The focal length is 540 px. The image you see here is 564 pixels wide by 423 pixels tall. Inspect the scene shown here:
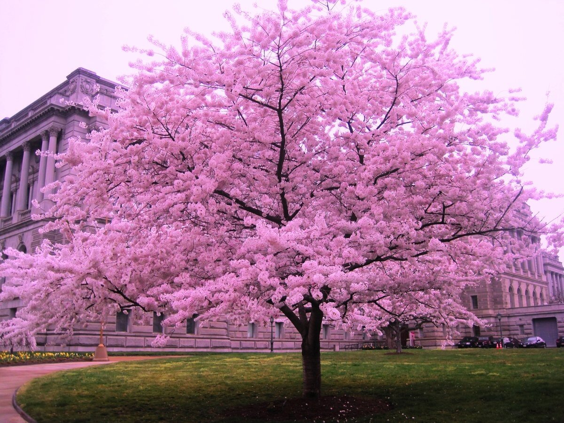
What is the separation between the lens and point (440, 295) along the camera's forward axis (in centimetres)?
1658

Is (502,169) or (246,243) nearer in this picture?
(246,243)

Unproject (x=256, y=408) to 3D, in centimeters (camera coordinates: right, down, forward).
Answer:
(-71, 544, 1490)

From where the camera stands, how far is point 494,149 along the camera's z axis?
13703mm

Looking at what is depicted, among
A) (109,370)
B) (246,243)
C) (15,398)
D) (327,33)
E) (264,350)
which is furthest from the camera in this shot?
(264,350)

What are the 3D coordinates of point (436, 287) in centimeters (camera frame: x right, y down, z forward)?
(441, 218, 1537)

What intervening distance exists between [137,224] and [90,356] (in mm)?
22875

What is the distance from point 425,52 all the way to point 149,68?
7.25 meters

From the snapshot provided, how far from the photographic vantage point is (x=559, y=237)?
14.1m

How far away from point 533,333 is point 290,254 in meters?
70.0

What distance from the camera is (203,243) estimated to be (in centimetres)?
1280

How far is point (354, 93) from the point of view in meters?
13.6

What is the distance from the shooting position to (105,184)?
40.4ft

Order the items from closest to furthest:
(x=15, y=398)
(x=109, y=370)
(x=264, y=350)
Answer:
(x=15, y=398), (x=109, y=370), (x=264, y=350)

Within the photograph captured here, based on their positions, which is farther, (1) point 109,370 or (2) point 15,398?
(1) point 109,370

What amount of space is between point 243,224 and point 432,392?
26.1 ft

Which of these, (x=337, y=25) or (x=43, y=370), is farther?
(x=43, y=370)

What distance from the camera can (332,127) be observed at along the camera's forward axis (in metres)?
15.0

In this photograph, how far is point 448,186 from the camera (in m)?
12.8

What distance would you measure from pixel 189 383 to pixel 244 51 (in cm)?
1268

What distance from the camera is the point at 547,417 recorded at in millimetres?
12234

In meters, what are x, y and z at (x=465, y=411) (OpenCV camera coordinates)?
(4.53, 4.96, 13.34)

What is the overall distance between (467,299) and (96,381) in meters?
67.5
